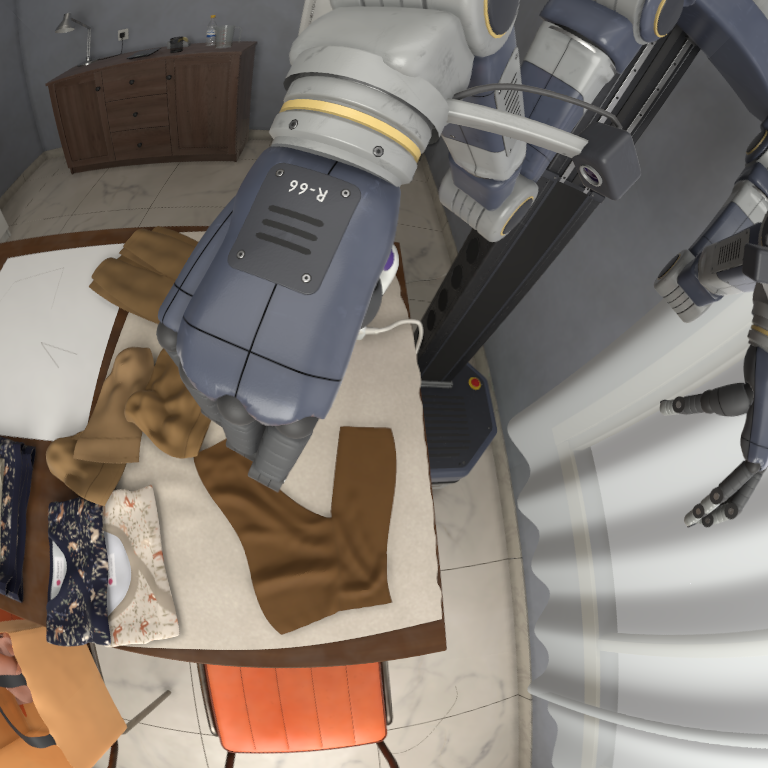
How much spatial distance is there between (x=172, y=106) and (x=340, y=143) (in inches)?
96.07

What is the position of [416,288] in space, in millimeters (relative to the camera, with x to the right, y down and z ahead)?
(162, -475, 1711)

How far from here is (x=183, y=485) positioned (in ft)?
1.317

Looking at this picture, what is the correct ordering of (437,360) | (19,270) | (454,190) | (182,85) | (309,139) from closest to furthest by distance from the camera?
(309,139) < (454,190) < (19,270) < (437,360) < (182,85)

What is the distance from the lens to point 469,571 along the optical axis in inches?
45.21

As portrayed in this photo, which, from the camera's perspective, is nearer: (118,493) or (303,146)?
(303,146)

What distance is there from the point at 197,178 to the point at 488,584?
2.647m

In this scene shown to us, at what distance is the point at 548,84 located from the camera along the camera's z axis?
0.719ft

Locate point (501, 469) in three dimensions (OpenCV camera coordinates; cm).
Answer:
(46.6, 33.9, 132.4)

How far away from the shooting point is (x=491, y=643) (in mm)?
1028

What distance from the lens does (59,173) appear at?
1.540 metres

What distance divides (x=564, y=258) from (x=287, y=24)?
2218 millimetres

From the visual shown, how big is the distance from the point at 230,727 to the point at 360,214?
2.853ft

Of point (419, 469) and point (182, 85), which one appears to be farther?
point (182, 85)

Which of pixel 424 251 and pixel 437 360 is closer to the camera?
pixel 437 360

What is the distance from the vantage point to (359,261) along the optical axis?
11.1 centimetres

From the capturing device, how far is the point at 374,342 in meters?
0.582

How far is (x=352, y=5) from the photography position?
84mm

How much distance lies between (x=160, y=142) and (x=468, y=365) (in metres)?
2.350

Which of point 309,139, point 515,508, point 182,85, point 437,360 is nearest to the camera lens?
point 309,139

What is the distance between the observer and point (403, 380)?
563 millimetres

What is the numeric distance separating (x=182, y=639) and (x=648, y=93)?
1.024 m

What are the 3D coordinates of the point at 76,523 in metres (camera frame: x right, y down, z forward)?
(-0.411, 0.187, 0.320)
